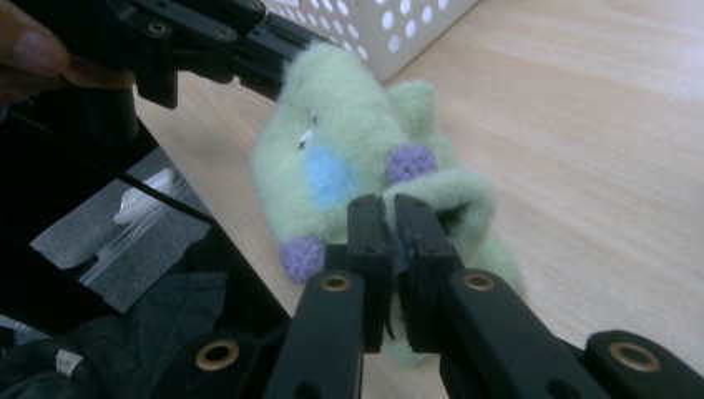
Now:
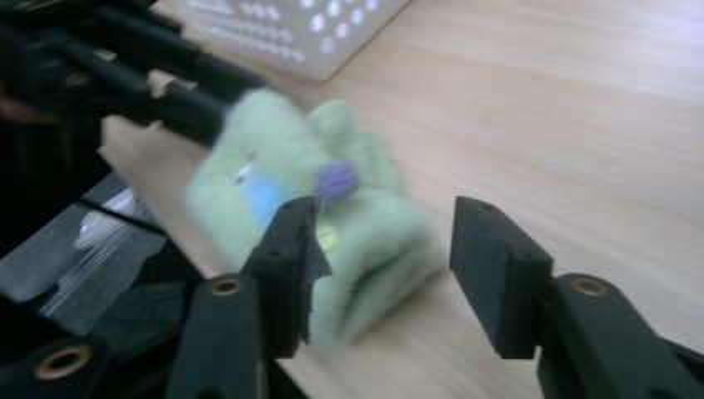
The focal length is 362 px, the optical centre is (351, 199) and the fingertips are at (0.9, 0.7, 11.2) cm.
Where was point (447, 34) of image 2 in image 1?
[522, 37]
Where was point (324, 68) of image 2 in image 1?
[388, 68]
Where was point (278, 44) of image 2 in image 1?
[343, 39]
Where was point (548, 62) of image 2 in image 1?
[642, 74]
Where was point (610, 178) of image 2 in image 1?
out of view
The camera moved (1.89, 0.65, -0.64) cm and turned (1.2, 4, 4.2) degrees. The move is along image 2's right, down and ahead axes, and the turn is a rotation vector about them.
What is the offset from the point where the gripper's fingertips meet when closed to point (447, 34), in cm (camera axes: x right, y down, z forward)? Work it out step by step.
Same point in image 1: (522, 37)
Lens distortion: small
Corrected for the turn = (522, 37) rotated by (-1.2, -4, -4.2) degrees = (479, 40)
Disparity in x = 479 - 447 = 32 px
Pixels from centre = 479 - 351 = 128 px
Depth = (focal length * move right - pixels from centre * move ahead) / disparity = (362 * 1.89 - 128 * (-0.64)) / 32 = (684.18 - (-81.92)) / 32 = 766.1 / 32 = 23.9 cm
Right of the camera = (x - centre x) * depth / focal length = (447 - 351) * 23.9 / 362 = 6.3 cm
Down from the camera = (y - centre y) * depth / focal length = (34 - 199) * 23.9 / 362 = -10.9 cm
Offset = (right, down, depth) - fingertips = (6.3, -10.9, 23.9) - (0.9, 0.7, 11.2) = (5.4, -11.6, 12.7) cm
Between the fingers? no
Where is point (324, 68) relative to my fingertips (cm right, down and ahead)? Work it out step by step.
Same point in image 1: (388, 68)
Lens distortion: small
Corrected for the turn = (388, 68) rotated by (-1.2, -4, -4.2) degrees = (353, 76)
Disparity in x = 353 - 324 = 29 px
Pixels from centre = 353 - 351 = 2 px
Depth = (focal length * move right - pixels from centre * move ahead) / disparity = (362 * 1.89 - 2 * (-0.64)) / 29 = (684.18 - (-1.28)) / 29 = 685.46 / 29 = 23.6 cm
Right of the camera = (x - centre x) * depth / focal length = (324 - 351) * 23.6 / 362 = -1.8 cm
Down from the camera = (y - centre y) * depth / focal length = (68 - 199) * 23.6 / 362 = -8.5 cm
Offset = (right, down, depth) - fingertips = (-1.8, -8.5, 23.6) - (0.9, 0.7, 11.2) = (-2.7, -9.2, 12.4) cm
Between the fingers? no
